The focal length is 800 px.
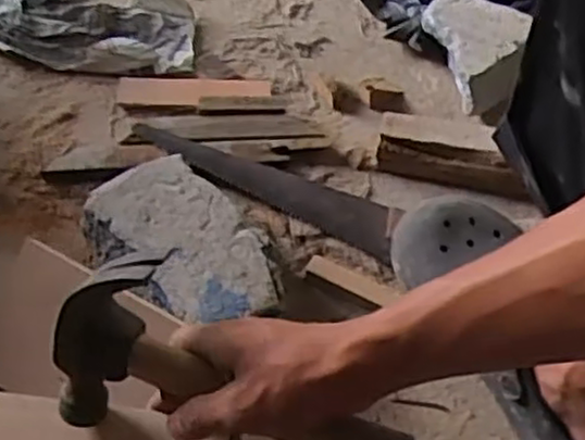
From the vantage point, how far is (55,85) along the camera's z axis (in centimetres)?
92.2

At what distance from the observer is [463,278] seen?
38.8 cm

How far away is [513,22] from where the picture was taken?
2.843 ft

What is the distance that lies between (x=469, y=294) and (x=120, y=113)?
1.970ft

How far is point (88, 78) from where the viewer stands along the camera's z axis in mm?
922

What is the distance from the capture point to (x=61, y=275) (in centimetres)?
68.6

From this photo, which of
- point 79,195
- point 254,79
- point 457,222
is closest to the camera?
point 457,222

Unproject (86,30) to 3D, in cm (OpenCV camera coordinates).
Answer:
(-24.4, -22.4, 93.0)

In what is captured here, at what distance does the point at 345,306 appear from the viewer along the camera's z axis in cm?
74.4

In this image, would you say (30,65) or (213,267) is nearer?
(213,267)

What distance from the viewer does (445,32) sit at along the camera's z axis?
2.841 feet

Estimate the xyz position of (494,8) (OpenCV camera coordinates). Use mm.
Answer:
(224, -235, 886)

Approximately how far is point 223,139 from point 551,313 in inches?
21.11

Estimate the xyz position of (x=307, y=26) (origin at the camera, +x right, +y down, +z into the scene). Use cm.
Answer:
(1.8, -23.6, 96.7)

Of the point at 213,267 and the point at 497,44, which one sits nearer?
the point at 213,267

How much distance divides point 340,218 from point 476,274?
41.0 centimetres

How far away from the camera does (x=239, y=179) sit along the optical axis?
82.4 centimetres

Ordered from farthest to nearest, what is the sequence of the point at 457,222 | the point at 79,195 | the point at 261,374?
the point at 79,195 → the point at 457,222 → the point at 261,374

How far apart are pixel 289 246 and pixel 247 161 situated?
109 millimetres

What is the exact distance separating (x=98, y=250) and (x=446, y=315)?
0.471m

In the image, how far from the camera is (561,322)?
35.9cm

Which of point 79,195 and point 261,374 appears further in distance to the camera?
point 79,195

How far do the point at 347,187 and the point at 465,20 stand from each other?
230mm
